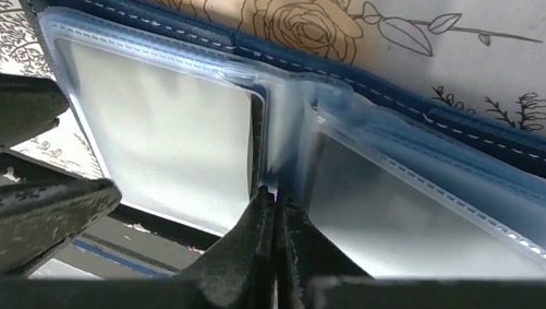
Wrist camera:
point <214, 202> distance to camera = 157mm
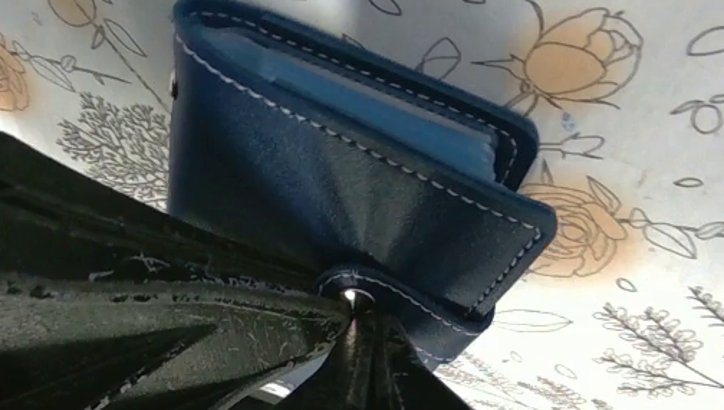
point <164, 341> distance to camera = 118mm
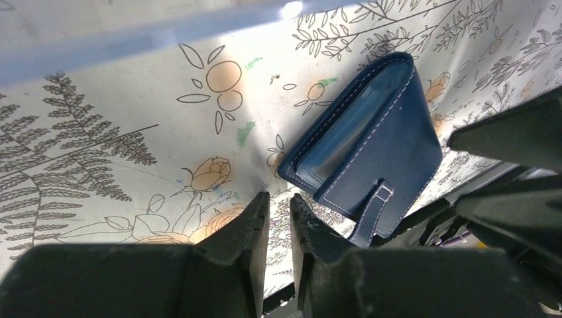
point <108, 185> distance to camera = 102mm
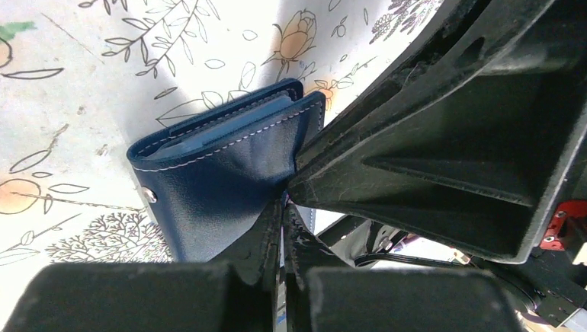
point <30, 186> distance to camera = 93mm
